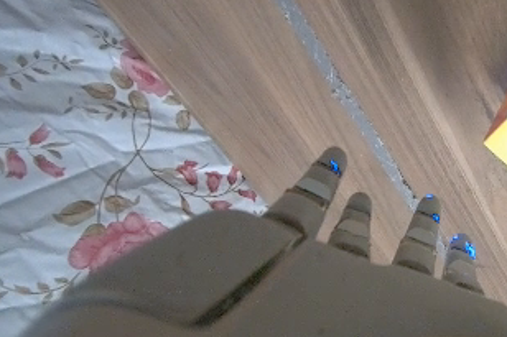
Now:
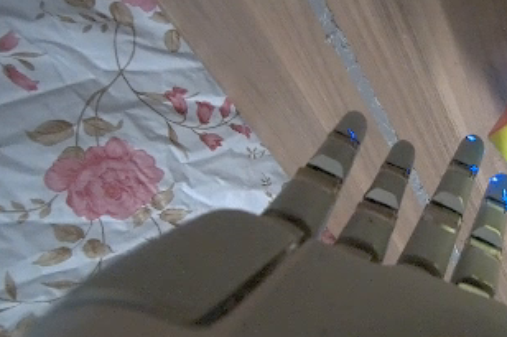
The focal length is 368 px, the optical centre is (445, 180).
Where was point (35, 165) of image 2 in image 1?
[60, 245]
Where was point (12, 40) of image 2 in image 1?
[43, 133]
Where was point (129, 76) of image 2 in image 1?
[145, 155]
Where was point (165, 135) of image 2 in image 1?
[178, 206]
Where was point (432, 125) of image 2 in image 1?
[431, 155]
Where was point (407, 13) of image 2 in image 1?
[403, 60]
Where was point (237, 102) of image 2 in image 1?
[244, 168]
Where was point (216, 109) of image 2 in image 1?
[224, 177]
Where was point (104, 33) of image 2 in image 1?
[123, 119]
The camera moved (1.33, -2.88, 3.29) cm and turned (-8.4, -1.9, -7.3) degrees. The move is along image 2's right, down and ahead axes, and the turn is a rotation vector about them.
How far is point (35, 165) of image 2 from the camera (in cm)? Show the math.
Match in image 1: (60, 245)
Lens distortion: small, but non-square pixels can throw off triangulation
Depth by eye ≈ 33.4 cm
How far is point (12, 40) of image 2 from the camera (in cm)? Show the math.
Match in image 1: (43, 133)
Lens distortion: small, but non-square pixels can throw off triangulation
Depth by eye ≈ 31.9 cm
